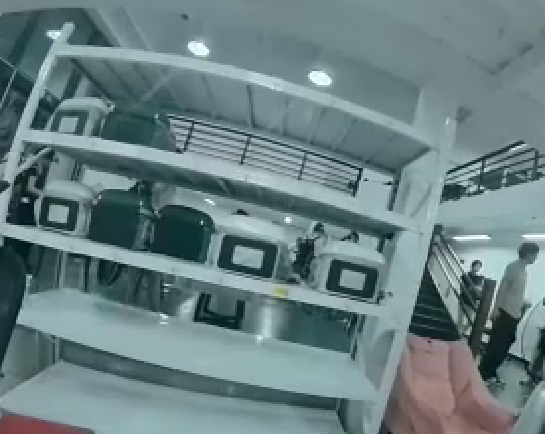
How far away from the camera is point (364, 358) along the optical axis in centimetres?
156.0

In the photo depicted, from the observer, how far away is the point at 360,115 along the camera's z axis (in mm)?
1326

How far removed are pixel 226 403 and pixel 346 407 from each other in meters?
0.786

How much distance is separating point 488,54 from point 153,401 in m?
3.182

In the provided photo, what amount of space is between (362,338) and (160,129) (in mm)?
1617

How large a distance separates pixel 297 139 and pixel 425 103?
981mm

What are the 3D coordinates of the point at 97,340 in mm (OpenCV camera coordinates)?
(-801, 491, 1234)

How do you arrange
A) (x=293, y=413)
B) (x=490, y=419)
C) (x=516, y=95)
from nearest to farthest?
(x=490, y=419) → (x=293, y=413) → (x=516, y=95)

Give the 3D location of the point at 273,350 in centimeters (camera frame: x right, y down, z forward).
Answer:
(-2.1, 73.4, 157.5)

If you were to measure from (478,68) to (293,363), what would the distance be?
247.2 centimetres

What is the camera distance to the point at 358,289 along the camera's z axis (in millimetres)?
1247

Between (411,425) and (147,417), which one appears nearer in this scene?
(411,425)

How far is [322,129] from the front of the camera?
162.6cm

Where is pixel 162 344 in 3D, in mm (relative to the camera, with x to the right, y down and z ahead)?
(-545, 570, 1354)

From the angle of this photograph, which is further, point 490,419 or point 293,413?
point 293,413

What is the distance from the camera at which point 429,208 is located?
129.7cm

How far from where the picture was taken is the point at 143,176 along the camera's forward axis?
5.897ft

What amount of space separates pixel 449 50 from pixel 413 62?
306 millimetres

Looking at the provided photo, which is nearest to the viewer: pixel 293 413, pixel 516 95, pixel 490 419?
pixel 490 419

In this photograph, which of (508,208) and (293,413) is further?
(508,208)

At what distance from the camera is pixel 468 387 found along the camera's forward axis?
132.4 cm

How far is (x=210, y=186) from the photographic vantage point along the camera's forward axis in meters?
1.711

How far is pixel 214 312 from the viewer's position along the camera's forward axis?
3.208 meters
